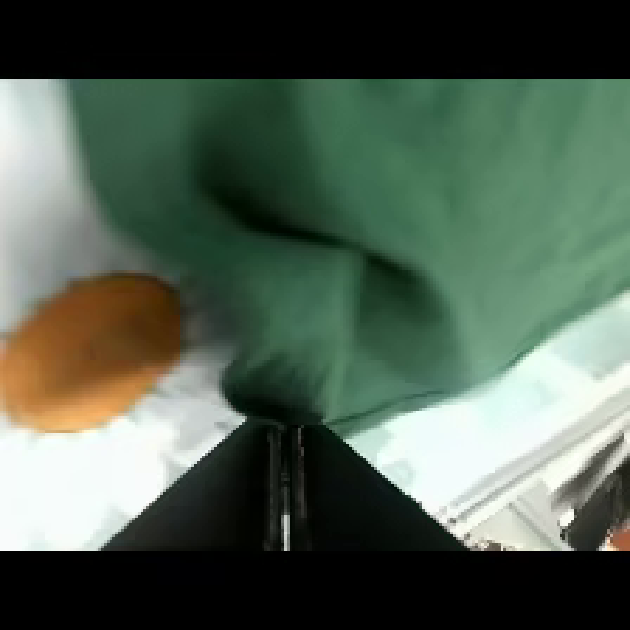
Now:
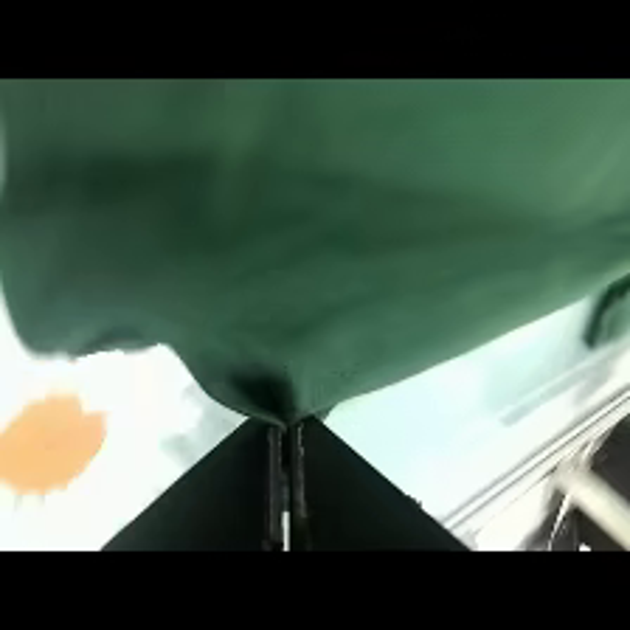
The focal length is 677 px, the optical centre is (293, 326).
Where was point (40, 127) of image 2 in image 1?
out of view
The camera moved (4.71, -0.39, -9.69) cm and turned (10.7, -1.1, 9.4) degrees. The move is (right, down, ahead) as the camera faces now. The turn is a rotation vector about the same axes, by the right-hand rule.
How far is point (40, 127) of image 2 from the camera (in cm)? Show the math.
In image 1: out of view, so can't triangulate
Depth ~ 18.2 cm
